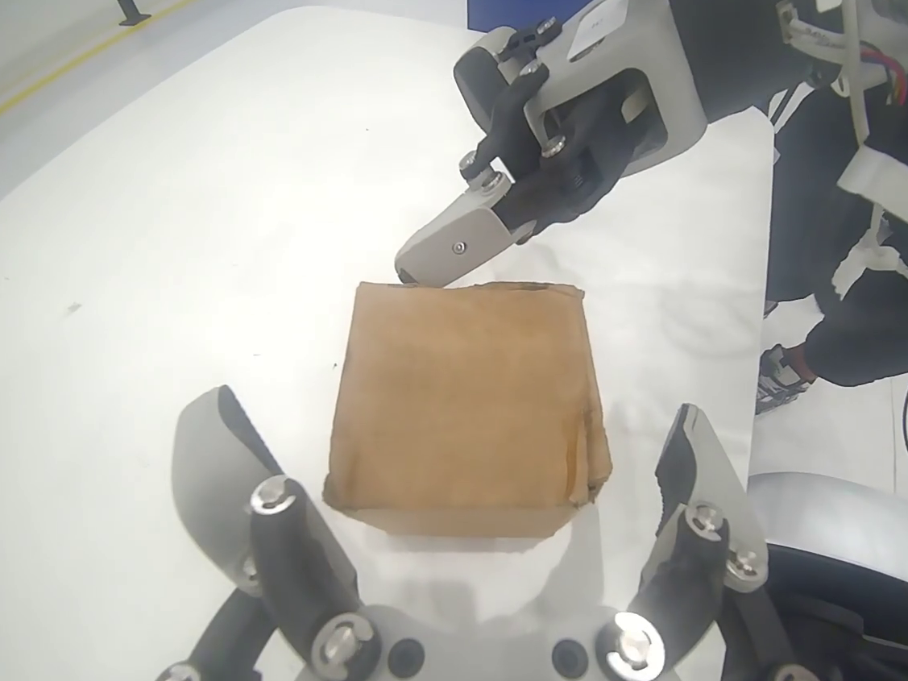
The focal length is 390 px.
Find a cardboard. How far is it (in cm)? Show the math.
Position in the image: (466, 422)
Edge pixels: (336, 410), (601, 410)
Span in pixels = 601 - 336 = 265 px
Physical span ≈ 8.3 cm
Distance = focal length × physical span / span in pixels = 390 × 8.3 / 265 = 12.2 cm
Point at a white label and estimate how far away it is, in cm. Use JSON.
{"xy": [879, 177], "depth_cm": 8.5}
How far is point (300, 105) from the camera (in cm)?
34.4
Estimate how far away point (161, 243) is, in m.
0.262
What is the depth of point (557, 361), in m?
0.129
